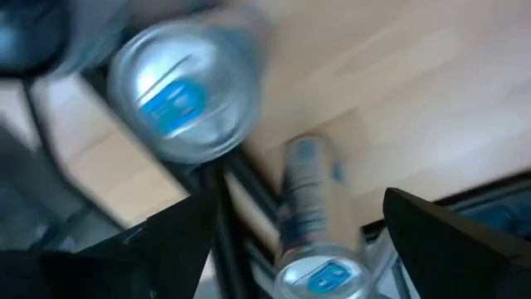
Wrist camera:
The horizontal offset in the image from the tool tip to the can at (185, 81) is 1.5 inches left.
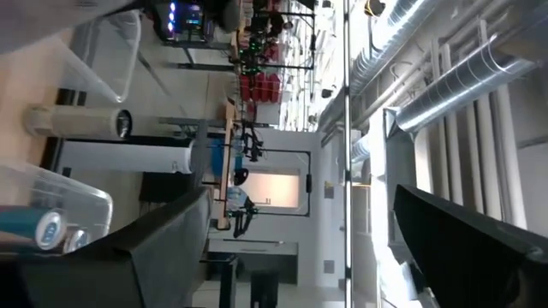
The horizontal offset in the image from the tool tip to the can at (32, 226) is 11.9 inches left.
